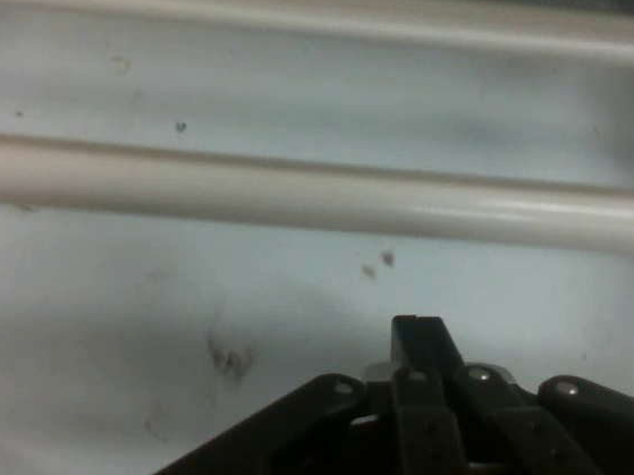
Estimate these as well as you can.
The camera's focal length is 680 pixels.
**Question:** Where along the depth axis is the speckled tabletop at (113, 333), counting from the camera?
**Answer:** 267 millimeters

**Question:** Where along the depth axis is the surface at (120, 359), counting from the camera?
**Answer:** 262 millimeters

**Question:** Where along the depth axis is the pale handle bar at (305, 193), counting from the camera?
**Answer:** 172 millimeters

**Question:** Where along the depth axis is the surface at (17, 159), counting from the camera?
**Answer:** 170 millimeters

